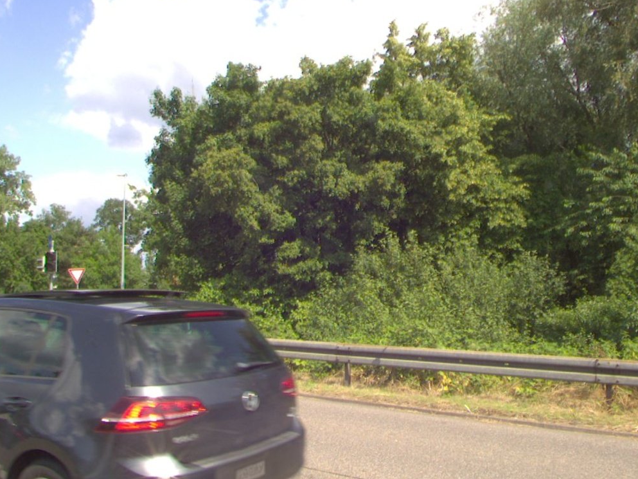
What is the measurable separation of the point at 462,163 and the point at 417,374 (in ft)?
47.0

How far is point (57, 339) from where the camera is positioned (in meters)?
3.41

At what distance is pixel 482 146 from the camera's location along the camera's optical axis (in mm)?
23350

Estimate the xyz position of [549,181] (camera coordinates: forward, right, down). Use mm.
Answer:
(24832, 8933, -2157)

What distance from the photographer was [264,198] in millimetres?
21608

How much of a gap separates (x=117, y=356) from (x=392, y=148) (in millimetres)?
18867

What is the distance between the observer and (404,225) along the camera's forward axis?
29864 millimetres

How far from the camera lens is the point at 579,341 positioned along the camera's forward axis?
11.9m

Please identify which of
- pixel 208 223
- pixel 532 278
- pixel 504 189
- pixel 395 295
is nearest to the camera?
pixel 395 295

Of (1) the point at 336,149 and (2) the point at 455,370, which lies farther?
(1) the point at 336,149

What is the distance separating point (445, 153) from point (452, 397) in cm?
1495

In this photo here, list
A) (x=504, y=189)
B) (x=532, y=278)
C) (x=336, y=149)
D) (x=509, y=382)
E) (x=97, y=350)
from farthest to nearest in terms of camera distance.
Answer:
(x=336, y=149), (x=504, y=189), (x=532, y=278), (x=509, y=382), (x=97, y=350)

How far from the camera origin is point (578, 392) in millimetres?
8980

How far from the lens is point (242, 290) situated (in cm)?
2261

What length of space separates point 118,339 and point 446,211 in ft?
72.1

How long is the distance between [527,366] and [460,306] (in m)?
10.1

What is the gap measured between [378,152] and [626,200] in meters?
8.84

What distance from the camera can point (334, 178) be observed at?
70.2 ft

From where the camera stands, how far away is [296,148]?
22960 mm

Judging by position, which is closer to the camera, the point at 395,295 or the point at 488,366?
the point at 488,366

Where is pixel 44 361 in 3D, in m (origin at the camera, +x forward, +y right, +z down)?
(3.37, -1.49, 0.63)

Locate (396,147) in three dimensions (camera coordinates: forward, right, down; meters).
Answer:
(21.66, 2.64, -2.99)

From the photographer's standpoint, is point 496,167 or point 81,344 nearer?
point 81,344
